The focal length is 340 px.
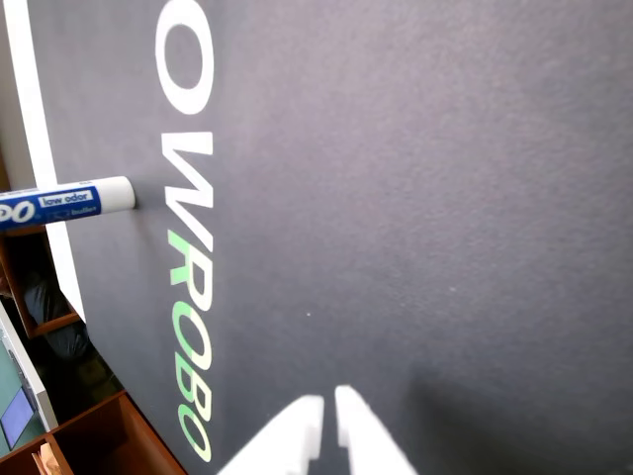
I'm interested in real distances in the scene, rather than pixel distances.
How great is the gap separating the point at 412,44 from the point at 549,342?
0.221 ft

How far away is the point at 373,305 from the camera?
0.10m

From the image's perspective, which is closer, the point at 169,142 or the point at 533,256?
the point at 533,256

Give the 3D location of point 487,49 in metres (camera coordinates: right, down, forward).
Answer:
(0.032, -0.035, 0.063)

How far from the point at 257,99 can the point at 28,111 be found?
0.30 meters

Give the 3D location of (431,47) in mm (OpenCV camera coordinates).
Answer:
(24, -39, 69)

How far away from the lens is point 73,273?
33.1 centimetres

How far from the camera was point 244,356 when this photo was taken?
0.503 feet

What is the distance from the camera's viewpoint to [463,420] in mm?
87

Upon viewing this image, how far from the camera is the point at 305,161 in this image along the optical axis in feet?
0.33

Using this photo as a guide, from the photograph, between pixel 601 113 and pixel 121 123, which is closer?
pixel 601 113

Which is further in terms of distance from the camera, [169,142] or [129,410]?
[129,410]

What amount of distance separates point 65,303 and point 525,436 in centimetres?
196.7

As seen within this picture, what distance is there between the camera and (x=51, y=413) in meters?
1.47

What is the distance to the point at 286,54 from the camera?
0.308ft

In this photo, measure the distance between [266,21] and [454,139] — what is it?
0.206 ft

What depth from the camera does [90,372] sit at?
2145 mm
